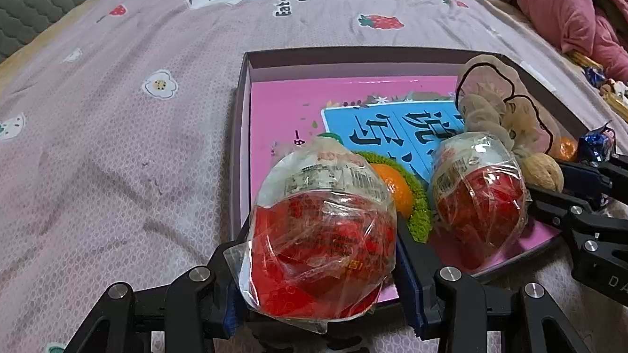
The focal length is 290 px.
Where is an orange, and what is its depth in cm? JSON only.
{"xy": [402, 188], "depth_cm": 14.1}
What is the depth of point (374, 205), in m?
0.086
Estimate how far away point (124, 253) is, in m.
0.128
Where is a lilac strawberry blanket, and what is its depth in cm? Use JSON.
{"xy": [91, 180], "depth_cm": 15.4}
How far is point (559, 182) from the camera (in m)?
0.134
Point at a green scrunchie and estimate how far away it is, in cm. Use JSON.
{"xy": [420, 222], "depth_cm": 13.7}
